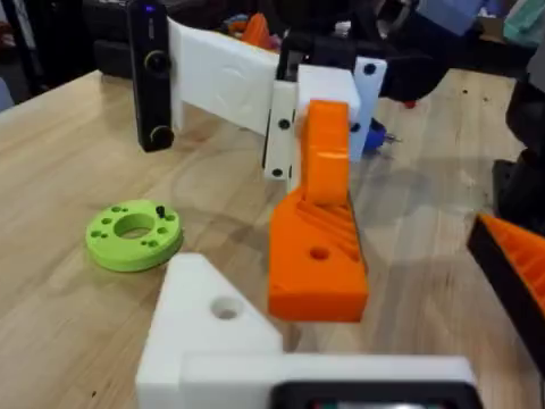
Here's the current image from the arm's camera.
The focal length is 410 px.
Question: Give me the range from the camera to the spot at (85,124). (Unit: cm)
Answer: Estimated at 61.1 centimetres.

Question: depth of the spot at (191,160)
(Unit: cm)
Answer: It's 54.2 centimetres away.

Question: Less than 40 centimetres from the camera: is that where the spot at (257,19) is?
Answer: no

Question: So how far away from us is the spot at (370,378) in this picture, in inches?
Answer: Maybe 3.8 inches.

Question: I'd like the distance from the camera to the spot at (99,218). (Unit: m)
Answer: Maybe 0.410 metres.

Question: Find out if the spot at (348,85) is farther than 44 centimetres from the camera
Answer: no

